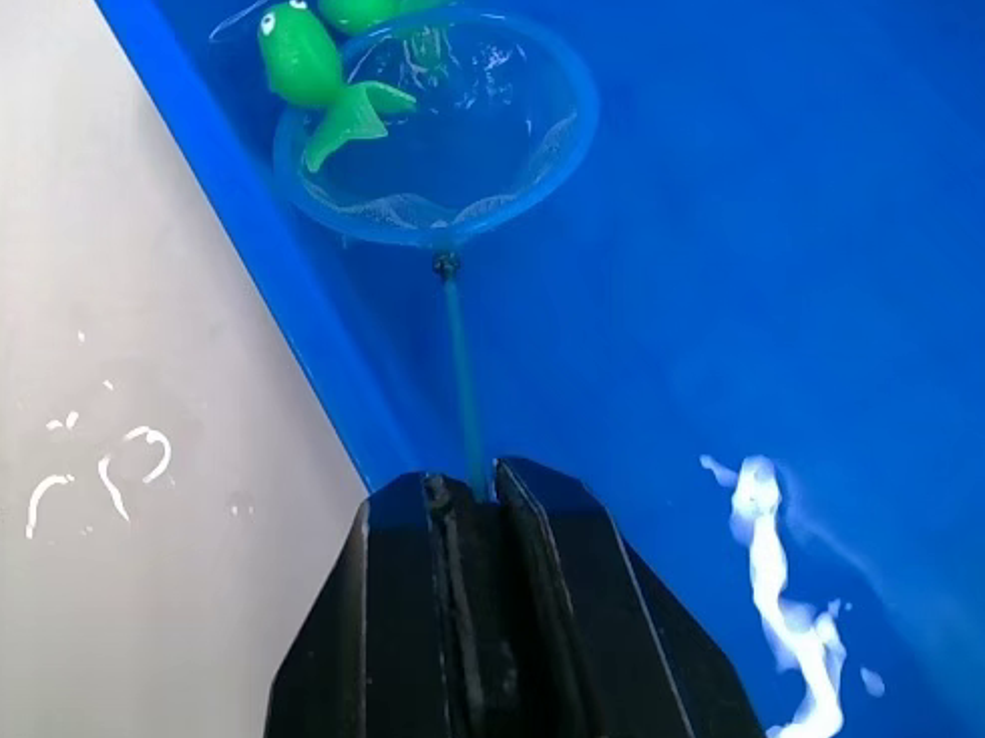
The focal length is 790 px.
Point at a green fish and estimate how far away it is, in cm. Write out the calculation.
Pixel: (300, 53)
Endpoints: (290, 0), (363, 137)
Size in the image = √((363 - 290)² + (137 - 0)²) = 155 px
Physical size ≈ 3.1 cm
Depth = focal length · physical size / size in the image = 790 · 3.1 / 155 = 15.8 cm
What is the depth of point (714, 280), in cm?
17.9
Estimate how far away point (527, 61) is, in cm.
16.6
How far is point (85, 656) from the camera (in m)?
0.193
